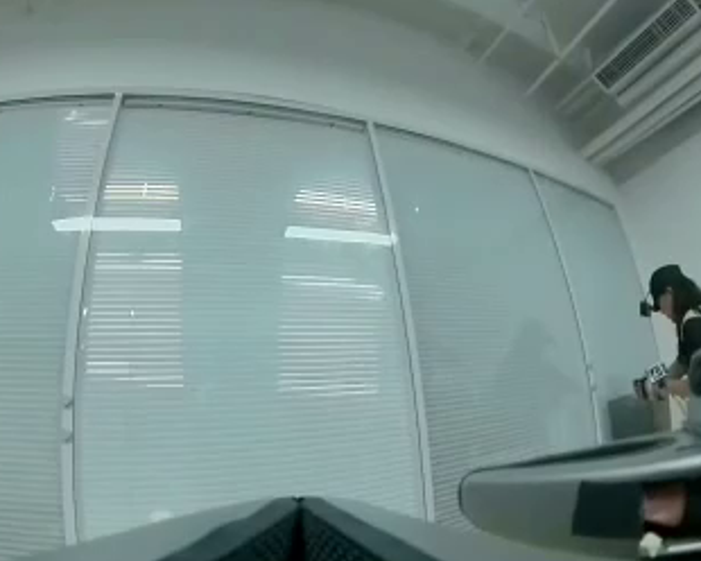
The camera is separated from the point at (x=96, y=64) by 1125 millimetres.
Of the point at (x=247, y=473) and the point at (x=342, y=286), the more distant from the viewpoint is the point at (x=342, y=286).
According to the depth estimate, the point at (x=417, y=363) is 1136 millimetres from the camera.
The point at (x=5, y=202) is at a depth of 792 millimetres.
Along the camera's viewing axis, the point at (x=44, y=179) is 877 millimetres out.
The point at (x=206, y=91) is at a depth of 1245 millimetres.
